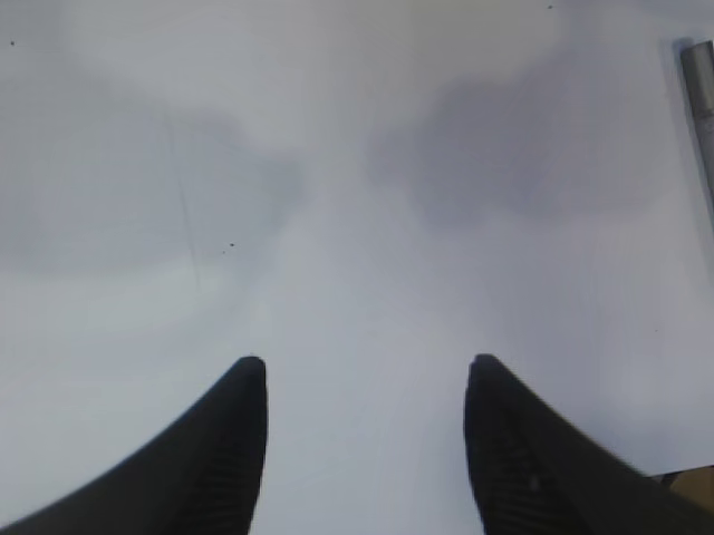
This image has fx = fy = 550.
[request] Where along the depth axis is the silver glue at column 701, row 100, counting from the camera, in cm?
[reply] 24.4 cm
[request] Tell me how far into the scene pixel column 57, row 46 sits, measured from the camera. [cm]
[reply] 21.4 cm
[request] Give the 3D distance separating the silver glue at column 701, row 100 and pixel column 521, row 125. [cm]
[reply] 8.0 cm
